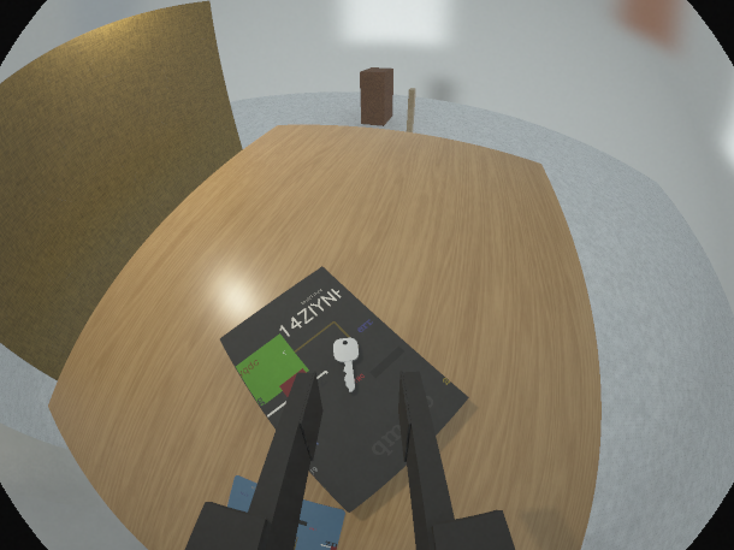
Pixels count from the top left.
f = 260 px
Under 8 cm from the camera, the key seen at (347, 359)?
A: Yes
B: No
B
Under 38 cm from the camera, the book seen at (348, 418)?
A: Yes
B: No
A
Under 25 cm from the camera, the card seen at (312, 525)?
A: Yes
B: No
A
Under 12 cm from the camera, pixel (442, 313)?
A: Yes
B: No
B
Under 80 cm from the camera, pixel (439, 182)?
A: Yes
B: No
A
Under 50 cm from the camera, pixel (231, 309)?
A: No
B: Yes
B
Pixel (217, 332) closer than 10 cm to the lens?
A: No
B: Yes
A
